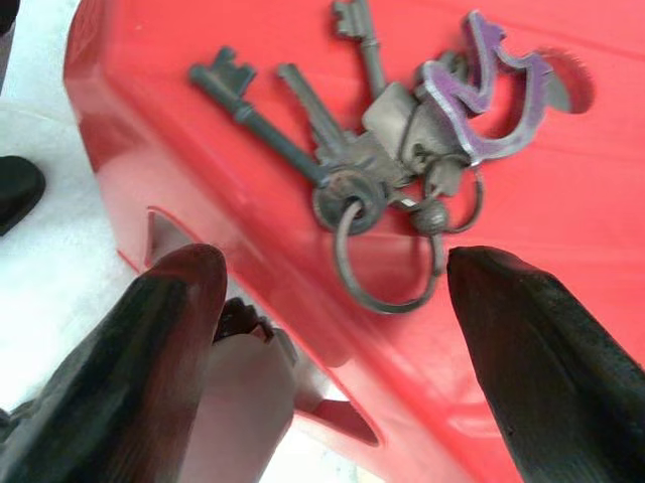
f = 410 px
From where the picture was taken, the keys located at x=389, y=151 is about 11.1 centimeters away.
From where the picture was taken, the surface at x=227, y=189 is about 10.6 centimeters away.
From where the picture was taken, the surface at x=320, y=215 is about 10.5 centimeters away.
